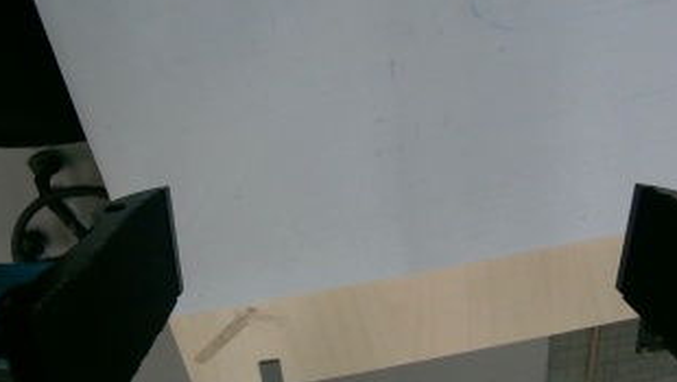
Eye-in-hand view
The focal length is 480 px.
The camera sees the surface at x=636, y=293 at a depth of 9.5 cm.
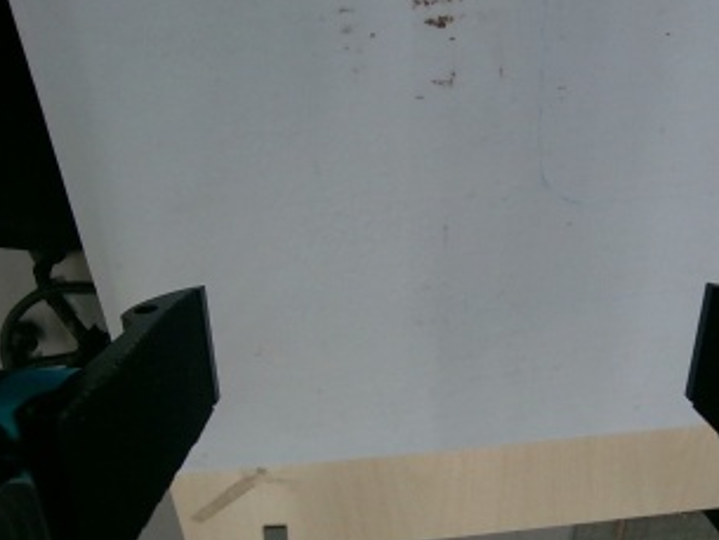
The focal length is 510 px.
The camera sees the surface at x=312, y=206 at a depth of 34.0 cm.
